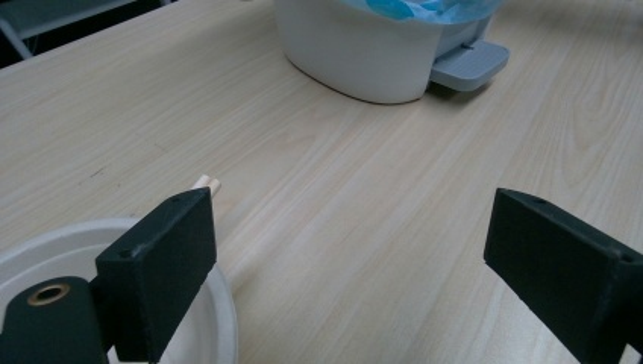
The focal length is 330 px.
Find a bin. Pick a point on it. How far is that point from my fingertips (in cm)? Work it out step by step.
Where the fingertips would meet: pixel (349, 204), depth ≈ 11.4 cm
Bin: pixel (364, 52), depth ≈ 24.5 cm
Forward = object depth - fingertip depth = 24.5 - 11.4 = 13.1 cm
Right of the fingertips ≈ 2.3 cm
Down from the fingertips ≈ -10.4 cm
Total distance = sqrt(forward^2 + right^2 + down^2) = sqrt(13.1^2 + 2.3^2 + (-10.4)^2) = 16.9 cm
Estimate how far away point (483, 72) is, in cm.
25.2
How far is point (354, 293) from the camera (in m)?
0.170
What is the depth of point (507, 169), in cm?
22.2
